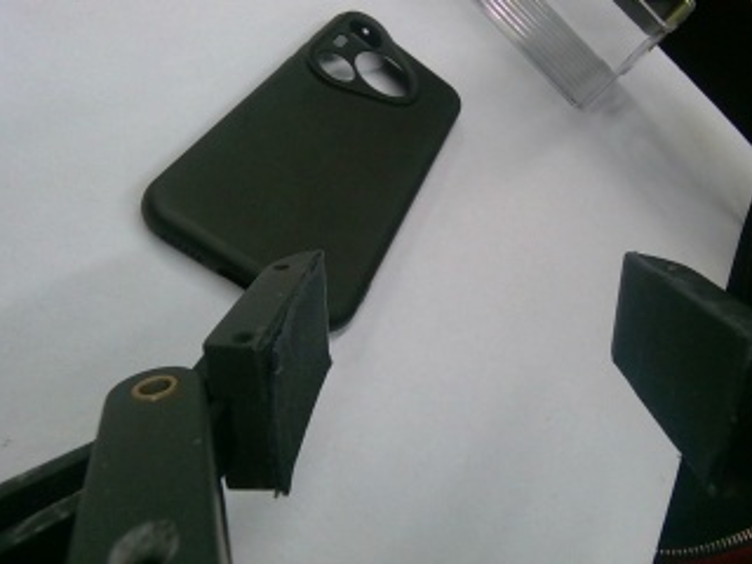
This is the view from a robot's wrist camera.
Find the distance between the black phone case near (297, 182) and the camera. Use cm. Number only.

18.9

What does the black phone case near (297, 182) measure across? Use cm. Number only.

7.5

